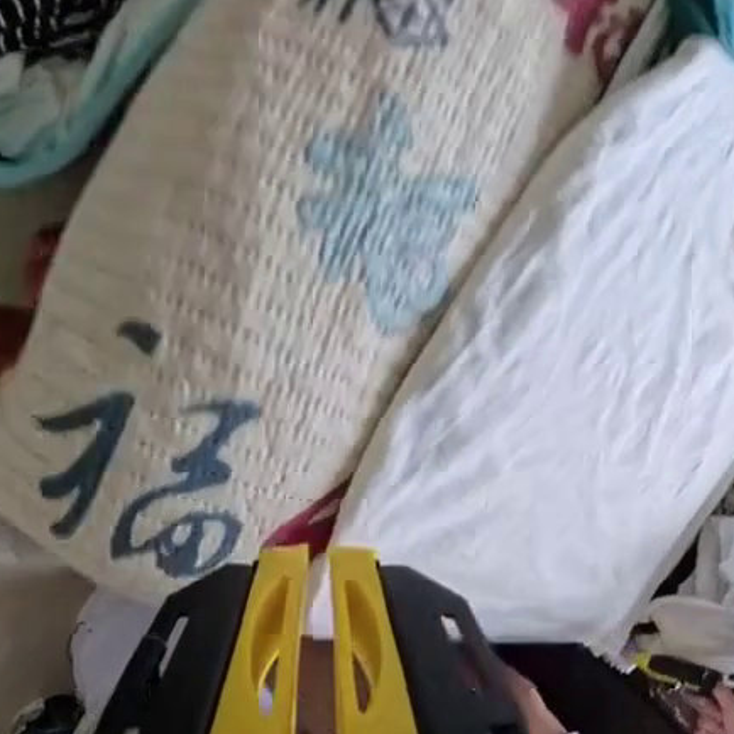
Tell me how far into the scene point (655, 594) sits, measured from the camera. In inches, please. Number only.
22.5
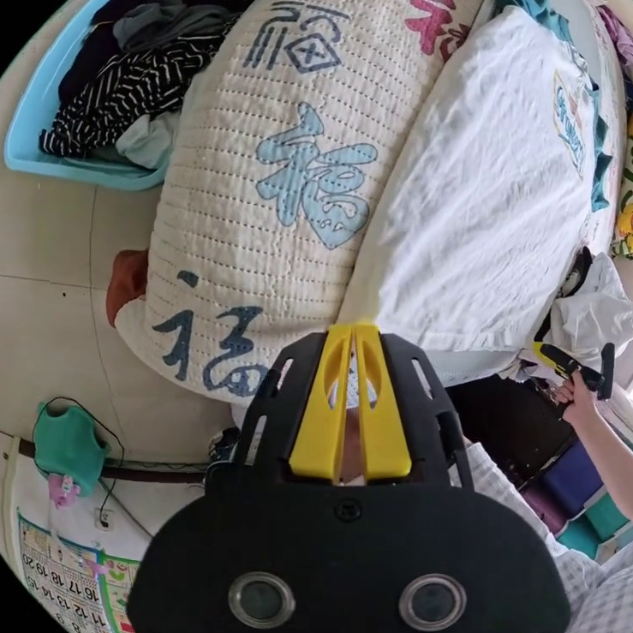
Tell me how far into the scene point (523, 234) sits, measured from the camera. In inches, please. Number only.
8.8
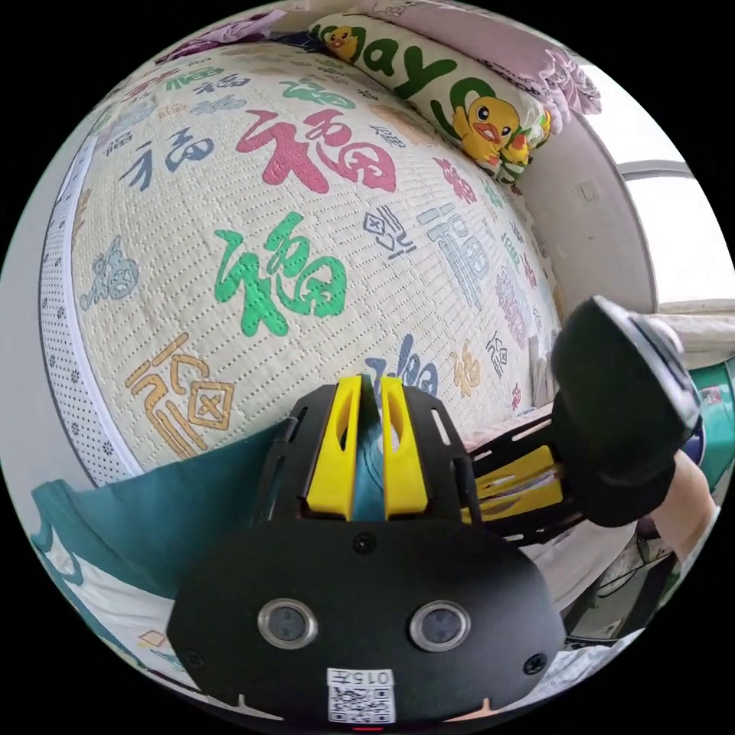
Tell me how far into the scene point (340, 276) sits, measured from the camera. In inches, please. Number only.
7.3
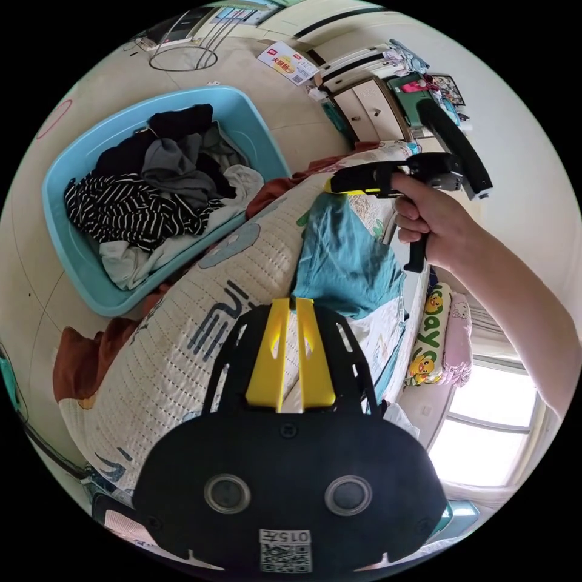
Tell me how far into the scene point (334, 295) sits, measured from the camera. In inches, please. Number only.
8.7
